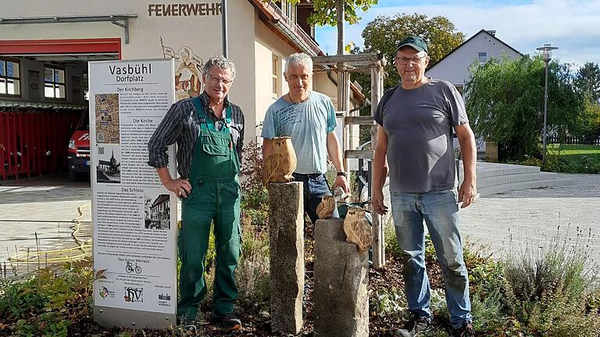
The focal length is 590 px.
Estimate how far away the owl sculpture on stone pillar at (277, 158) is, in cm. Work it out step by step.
Endpoints: (279, 137), (279, 182)
Actual size ≈ 30.4 cm
Apparent size = 182 − 137 = 45 px
Depth = focal length × actual size ÷ apparent size = 590 × 30.4 ÷ 45 = 398.6 cm
